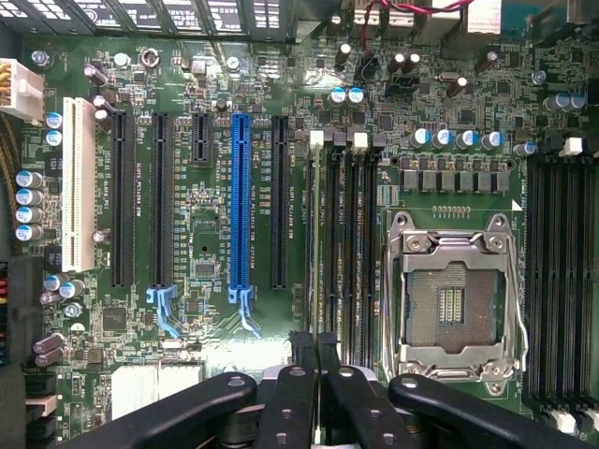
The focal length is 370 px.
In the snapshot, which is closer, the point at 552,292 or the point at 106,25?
the point at 106,25

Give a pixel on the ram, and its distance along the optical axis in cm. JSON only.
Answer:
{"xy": [315, 243], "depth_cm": 19.3}

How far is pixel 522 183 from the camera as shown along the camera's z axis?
0.682 feet

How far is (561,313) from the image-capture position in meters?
0.207

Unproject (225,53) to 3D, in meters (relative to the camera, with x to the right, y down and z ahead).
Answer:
(-0.040, -0.094, 0.197)

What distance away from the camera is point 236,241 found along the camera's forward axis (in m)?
0.192

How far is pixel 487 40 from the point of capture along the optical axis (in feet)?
0.601

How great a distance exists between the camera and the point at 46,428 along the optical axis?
0.614 feet

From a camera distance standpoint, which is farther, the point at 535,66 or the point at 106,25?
the point at 535,66

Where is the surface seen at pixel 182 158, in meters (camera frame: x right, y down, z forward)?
(-0.062, -0.038, 0.197)

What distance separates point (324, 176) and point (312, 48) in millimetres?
71

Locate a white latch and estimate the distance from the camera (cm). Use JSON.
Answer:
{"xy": [317, 139], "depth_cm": 18.2}

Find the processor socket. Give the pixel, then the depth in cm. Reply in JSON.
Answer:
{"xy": [451, 303], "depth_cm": 20.3}

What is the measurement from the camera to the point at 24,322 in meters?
0.177

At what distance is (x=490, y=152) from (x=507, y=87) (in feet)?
0.126

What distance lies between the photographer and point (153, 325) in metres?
0.197

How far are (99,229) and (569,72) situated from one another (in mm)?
277

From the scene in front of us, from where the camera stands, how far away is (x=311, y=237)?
199 mm

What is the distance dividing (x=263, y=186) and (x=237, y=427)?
130 millimetres
